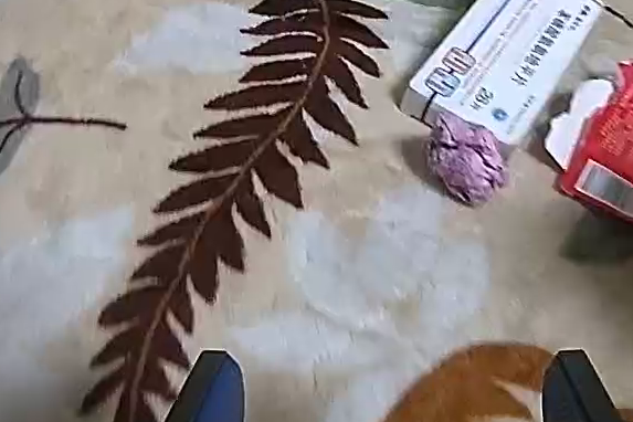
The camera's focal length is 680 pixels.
Is the white box at column 504, row 51 down or up from the purple wad as it appears in the image? -> up
Must the white box at column 504, row 51 go left or right to be in the horizontal centre of the picture? -> left
Is the purple wad narrow enough to go between the gripper's fingers at their full opening of 0.014 m? -> No.
